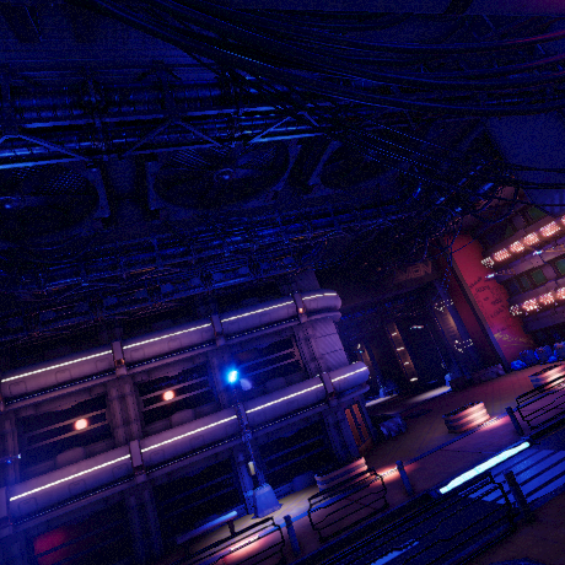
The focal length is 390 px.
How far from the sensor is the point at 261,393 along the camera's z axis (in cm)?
2171

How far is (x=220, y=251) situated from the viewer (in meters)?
15.0

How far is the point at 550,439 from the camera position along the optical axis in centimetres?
1538

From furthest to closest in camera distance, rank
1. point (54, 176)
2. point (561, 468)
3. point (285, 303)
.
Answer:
point (285, 303)
point (561, 468)
point (54, 176)

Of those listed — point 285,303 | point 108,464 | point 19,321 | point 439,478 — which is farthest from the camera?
point 285,303

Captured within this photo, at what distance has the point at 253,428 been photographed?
2049 cm

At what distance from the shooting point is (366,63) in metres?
5.05

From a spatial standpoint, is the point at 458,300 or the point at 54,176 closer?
the point at 54,176

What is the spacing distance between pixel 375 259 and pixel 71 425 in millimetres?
21952

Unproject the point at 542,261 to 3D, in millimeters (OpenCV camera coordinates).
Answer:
(20923, -1891, 31647)

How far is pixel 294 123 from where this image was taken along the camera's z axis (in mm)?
8046

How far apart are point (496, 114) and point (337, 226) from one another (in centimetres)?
1271

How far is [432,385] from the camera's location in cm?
3997

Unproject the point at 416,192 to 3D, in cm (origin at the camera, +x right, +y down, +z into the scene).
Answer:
(662, -452, 1897)

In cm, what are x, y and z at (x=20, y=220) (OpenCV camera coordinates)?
(-841, -204, 1245)

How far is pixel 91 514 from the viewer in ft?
60.1

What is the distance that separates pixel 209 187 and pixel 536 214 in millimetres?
29474

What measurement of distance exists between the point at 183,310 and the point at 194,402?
4868 mm

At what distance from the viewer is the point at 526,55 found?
1033cm

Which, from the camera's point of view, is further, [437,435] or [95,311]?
[437,435]

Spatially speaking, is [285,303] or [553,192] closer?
[553,192]

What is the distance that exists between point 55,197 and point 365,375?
1860 centimetres

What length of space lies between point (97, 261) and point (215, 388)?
1047 centimetres
